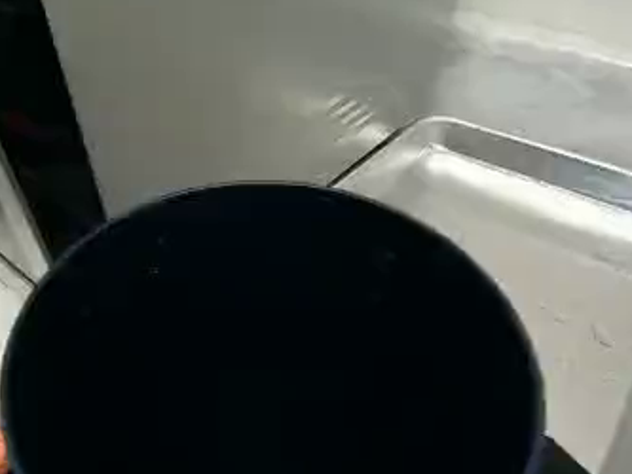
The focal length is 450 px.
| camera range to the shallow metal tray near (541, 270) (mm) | 341 |
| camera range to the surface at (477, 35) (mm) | 440 |
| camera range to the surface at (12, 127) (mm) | 132 |
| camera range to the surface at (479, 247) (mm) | 355 |
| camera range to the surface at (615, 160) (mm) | 421 |
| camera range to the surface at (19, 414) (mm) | 66 |
